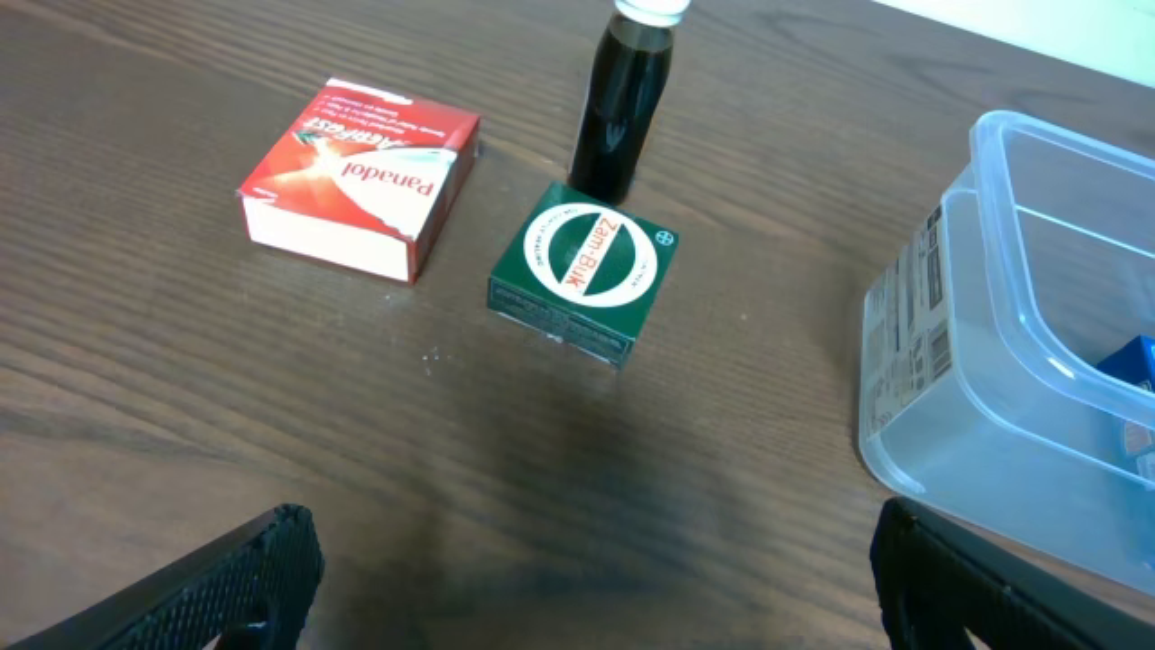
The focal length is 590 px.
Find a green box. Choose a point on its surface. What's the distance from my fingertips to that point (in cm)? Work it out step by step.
Where the fingertips would meet: at (576, 533), depth: about 9.5 cm
Green box: at (580, 271), depth: about 23.6 cm
Ahead = object depth - fingertip depth = 23.6 - 9.5 = 14.1 cm
Right of the fingertips: about 0.0 cm
Down from the fingertips: about -5.5 cm
Straight-line distance = sqrt(ahead^2 + right^2 + down^2) = sqrt(14.1^2 + 0.0^2 + (-5.5)^2) = 15.1 cm
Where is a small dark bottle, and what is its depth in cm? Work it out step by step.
Pixel: (636, 51)
Edge pixels: (591, 85), (657, 104)
Size in pixels = sqrt((657 - 591)^2 + (104 - 85)^2) = 69 px
Physical size: about 2.9 cm
Distance = focal length * physical size / size in pixels = 590 * 2.9 / 69 = 24.8 cm
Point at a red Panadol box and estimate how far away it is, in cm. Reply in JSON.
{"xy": [351, 188], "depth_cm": 23.4}
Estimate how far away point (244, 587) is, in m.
0.08
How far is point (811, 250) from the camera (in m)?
0.31
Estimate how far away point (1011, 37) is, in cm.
51.9
